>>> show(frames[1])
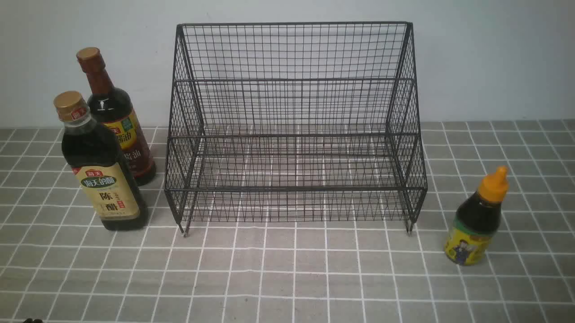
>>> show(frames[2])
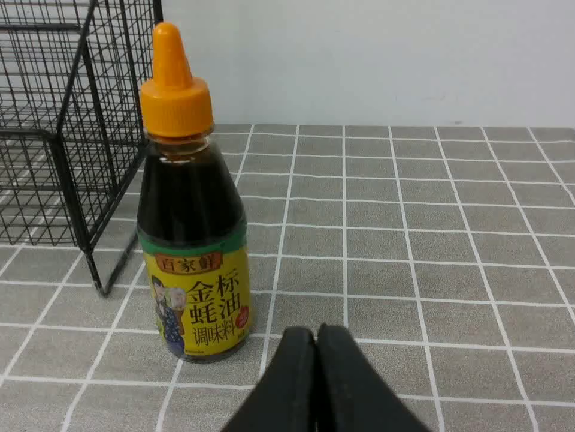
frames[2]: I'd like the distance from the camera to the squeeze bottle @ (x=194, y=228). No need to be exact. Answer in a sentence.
It's about 263 mm away.
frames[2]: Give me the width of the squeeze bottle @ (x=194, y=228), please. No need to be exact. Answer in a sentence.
That'd be about 47 mm.
